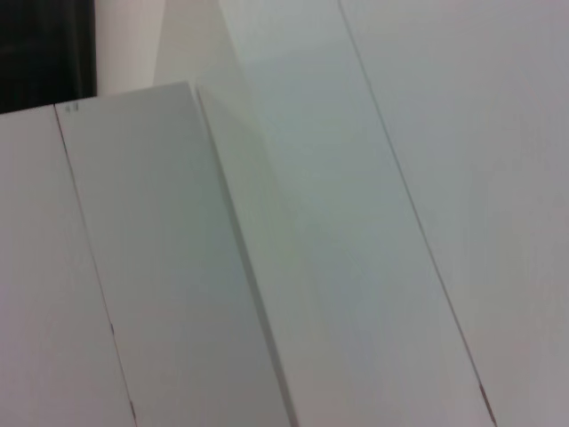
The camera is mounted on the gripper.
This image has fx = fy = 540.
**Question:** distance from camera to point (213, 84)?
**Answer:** 1.442 m

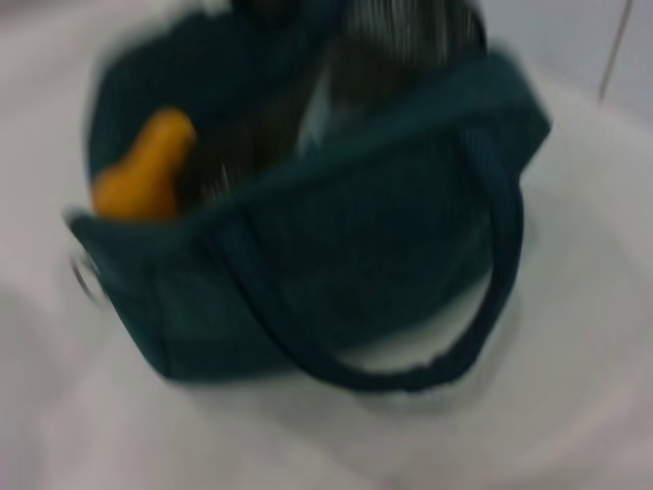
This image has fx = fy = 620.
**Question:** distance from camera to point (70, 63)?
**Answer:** 0.629 m

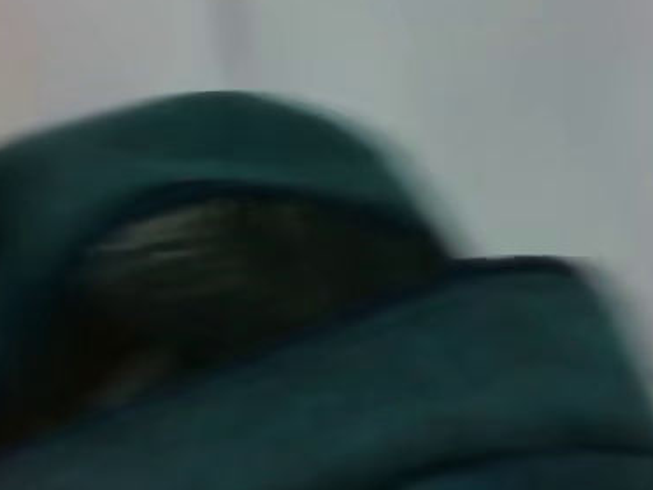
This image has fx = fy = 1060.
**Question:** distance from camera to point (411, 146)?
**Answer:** 0.560 m

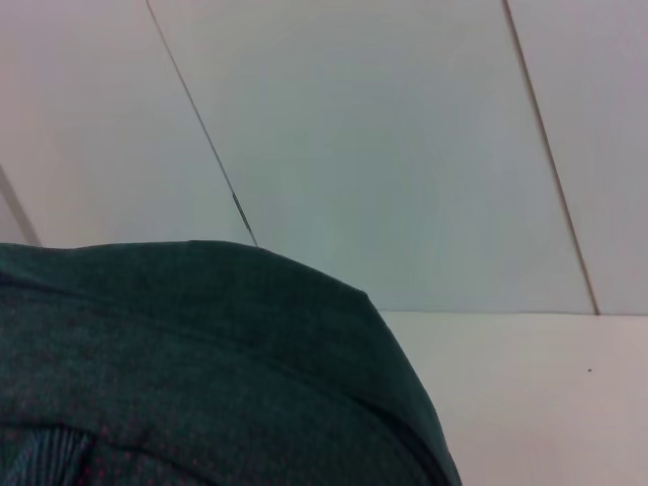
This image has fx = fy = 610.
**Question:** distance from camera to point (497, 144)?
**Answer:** 0.443 m

